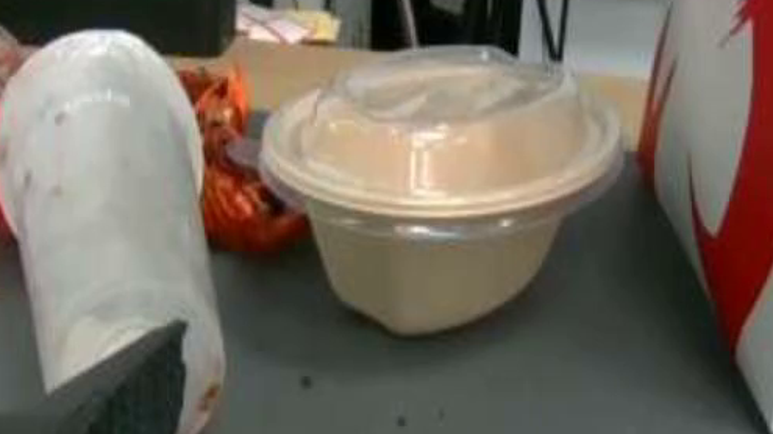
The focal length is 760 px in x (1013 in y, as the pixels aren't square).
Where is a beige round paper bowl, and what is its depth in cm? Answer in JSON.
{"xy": [438, 167], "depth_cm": 31.3}
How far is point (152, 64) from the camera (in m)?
0.341
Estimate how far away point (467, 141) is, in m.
0.324
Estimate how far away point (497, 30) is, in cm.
227.9
